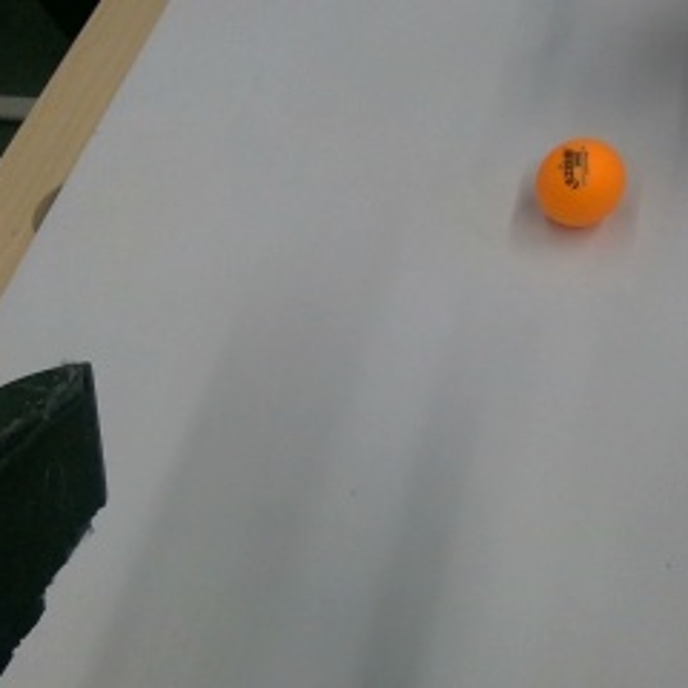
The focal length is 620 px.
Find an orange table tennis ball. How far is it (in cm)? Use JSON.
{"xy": [580, 179], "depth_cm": 27.9}
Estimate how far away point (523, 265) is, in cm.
31.0
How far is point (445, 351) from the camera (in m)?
0.300
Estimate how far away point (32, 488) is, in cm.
7.0
